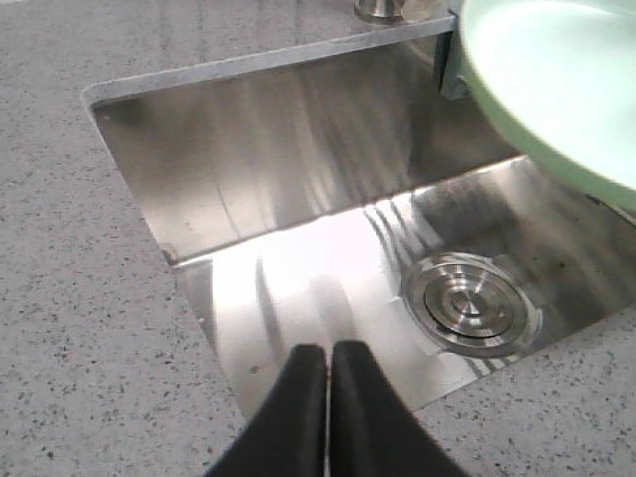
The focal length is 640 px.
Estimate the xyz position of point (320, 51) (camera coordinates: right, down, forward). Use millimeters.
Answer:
(2, -168, 574)

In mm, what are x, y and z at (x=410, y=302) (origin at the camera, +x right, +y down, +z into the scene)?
(92, 63, 635)

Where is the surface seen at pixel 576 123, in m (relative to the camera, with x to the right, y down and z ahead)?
(0.142, -0.063, 0.351)

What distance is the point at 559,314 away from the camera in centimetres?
64.0

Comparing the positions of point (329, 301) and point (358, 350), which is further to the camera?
point (329, 301)

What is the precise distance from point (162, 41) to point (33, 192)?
0.712 feet

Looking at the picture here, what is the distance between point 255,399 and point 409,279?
0.207 m

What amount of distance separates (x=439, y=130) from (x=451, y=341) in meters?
0.238

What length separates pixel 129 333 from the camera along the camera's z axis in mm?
324

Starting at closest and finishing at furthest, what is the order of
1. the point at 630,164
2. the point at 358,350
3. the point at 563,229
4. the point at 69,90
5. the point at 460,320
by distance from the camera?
the point at 358,350 → the point at 630,164 → the point at 69,90 → the point at 460,320 → the point at 563,229

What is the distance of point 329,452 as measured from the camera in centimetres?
10.3

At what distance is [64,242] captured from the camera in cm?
37.0

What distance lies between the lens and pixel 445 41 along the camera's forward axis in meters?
0.638

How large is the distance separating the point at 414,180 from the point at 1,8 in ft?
1.469

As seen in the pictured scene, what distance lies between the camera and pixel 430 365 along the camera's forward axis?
0.583 m

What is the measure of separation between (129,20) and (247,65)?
4.98 inches

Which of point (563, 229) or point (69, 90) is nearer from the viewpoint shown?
point (69, 90)

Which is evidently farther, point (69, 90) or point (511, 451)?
point (69, 90)

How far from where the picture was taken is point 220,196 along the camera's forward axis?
2.013ft

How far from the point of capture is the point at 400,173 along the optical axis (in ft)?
2.351

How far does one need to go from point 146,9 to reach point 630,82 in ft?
1.407

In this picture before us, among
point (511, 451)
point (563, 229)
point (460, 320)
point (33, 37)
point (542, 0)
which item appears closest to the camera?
point (511, 451)

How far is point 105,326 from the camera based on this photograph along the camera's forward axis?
0.327 metres
